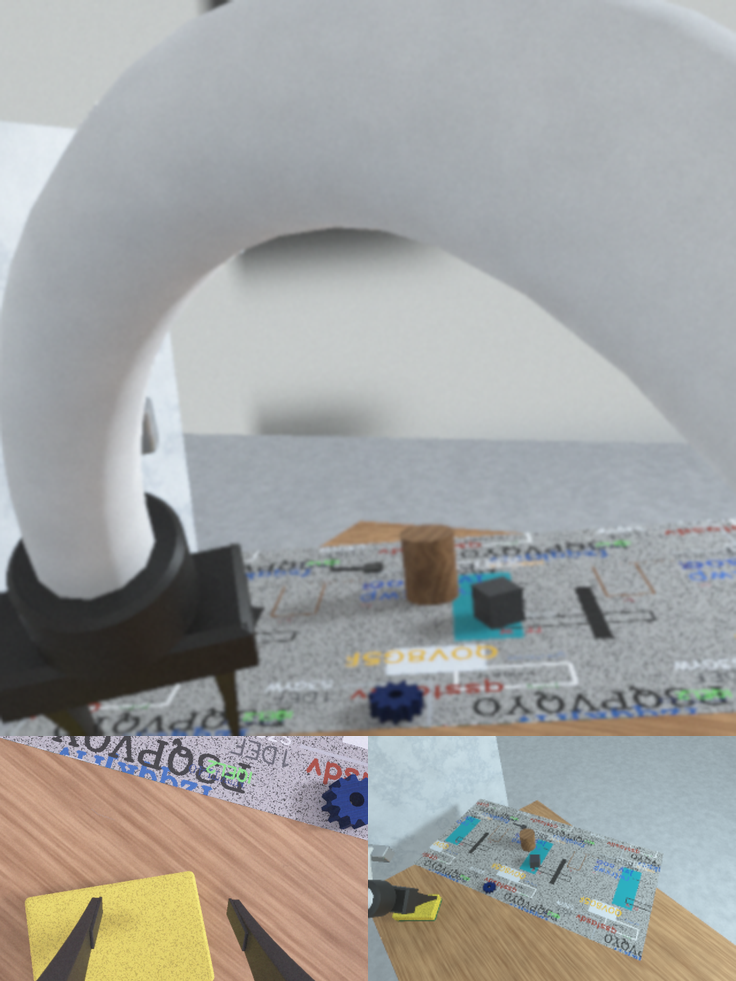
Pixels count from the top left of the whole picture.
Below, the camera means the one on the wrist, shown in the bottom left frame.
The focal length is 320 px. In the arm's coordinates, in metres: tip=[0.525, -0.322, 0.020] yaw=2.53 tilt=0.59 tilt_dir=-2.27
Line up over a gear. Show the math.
Gear: pixel (357, 798)
Going straight down, the gripper lands at: (160, 907)
Offset right in the picture ~ 0.141 m
Offset up in the picture ~ 0.081 m
Picture right, in the arm's axes = (cos(yaw), sin(yaw)) = (cos(2.53), sin(2.53)) = (-0.819, 0.574)
Picture up, in the arm's axes = (-sin(yaw), cos(yaw)) = (-0.574, -0.819)
Move = offset right * picture right + offset up * picture up = 0.141 * (-0.819, 0.574) + 0.081 * (-0.574, -0.819) = (-0.162, 0.015) m
Goal = tip + move = (0.525, -0.322) + (-0.162, 0.015) = (0.363, -0.307) m
Distance to move = sqrt((-0.162)**2 + 0.015**2) = 0.163 m
Already lined up (within 0.02 m)? 0.163 >= 0.02, so no
